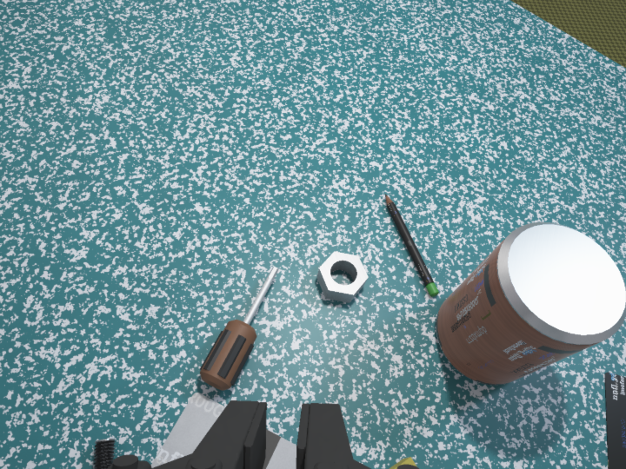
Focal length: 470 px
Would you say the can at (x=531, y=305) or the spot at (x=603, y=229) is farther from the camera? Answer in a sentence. In terms of distance to the camera, between the can at (x=531, y=305) and the spot at (x=603, y=229) the larger belongs to the spot at (x=603, y=229).
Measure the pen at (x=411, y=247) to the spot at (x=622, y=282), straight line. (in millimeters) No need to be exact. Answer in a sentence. A string stretched from the pen at (x=411, y=247) to the spot at (x=622, y=282) would measure 149 mm.
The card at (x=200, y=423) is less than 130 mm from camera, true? no
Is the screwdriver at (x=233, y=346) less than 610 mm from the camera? yes
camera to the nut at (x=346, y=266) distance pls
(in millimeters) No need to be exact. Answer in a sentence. The distance from the camera to the nut at (x=346, y=266) is 358 mm.
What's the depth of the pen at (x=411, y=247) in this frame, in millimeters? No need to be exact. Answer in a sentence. Measured from the camera, the pen at (x=411, y=247) is 375 mm away.
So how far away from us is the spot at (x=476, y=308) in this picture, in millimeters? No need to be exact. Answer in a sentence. The image puts the spot at (x=476, y=308) at a depth of 282 mm.
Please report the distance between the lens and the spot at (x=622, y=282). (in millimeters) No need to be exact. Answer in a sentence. The camera sees the spot at (x=622, y=282) at a depth of 258 mm.
